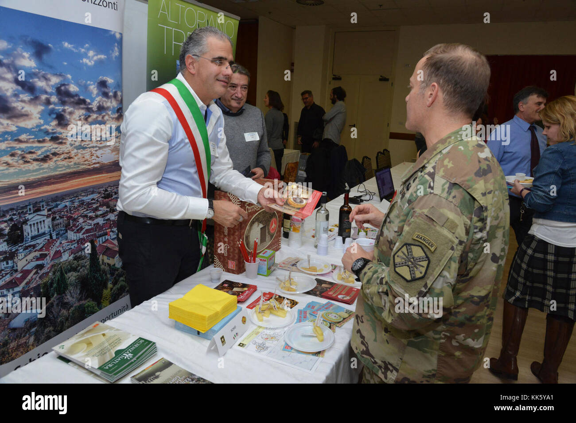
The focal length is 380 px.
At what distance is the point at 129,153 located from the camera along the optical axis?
1.54 meters

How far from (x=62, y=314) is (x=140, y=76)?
157cm

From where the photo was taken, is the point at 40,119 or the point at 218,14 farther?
the point at 218,14

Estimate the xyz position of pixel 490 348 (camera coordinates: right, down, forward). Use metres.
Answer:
(1.47, 0.99, 2.76)

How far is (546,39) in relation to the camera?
24.9 ft

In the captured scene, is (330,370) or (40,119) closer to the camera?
(330,370)

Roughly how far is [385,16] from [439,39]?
1.40 metres

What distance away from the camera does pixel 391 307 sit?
3.43 ft

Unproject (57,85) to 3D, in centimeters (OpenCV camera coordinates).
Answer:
(-120, -66, 199)

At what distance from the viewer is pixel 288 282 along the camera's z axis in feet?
5.52

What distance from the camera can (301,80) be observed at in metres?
9.64

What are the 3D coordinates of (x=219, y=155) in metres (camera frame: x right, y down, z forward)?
(-0.38, -0.31, 2.09)

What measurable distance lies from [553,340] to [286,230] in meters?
1.80

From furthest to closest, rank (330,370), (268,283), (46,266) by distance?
(46,266), (268,283), (330,370)

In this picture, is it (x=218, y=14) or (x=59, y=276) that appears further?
(x=218, y=14)

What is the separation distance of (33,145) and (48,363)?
4.11 ft

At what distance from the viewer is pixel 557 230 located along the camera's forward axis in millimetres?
2248

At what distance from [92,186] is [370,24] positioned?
8.22 m

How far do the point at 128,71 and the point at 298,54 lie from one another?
7.82m

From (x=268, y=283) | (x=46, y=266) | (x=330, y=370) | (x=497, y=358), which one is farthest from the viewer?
(x=497, y=358)

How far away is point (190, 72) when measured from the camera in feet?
5.76

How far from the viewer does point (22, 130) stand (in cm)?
185

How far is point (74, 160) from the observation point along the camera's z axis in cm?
215
